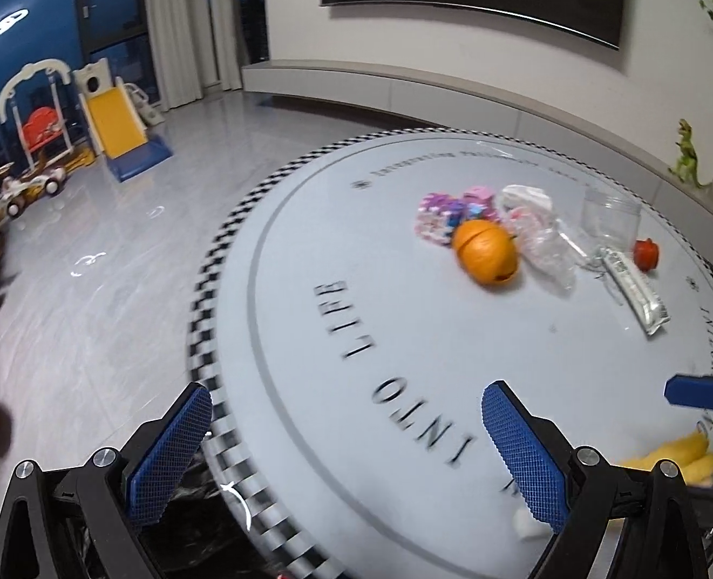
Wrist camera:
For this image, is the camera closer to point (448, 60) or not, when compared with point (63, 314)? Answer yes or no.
no
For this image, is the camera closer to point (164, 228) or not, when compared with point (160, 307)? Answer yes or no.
no
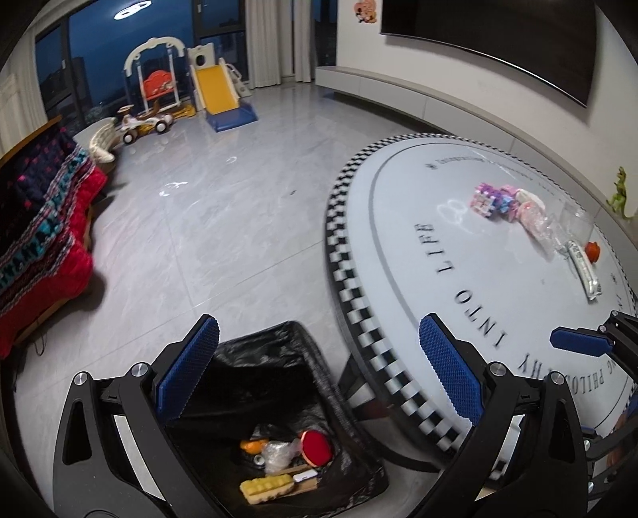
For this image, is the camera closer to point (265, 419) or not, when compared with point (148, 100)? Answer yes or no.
yes
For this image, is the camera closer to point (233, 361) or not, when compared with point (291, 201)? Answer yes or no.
yes
